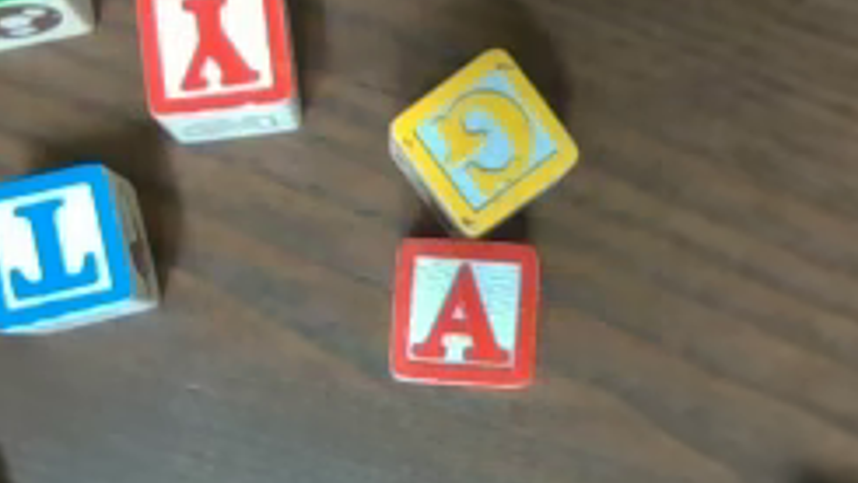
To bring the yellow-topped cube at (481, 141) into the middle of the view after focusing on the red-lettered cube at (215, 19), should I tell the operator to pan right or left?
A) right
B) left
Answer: A) right
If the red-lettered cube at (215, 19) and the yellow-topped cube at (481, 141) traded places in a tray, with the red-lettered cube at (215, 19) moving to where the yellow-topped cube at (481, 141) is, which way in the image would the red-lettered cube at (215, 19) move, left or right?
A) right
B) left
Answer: A) right
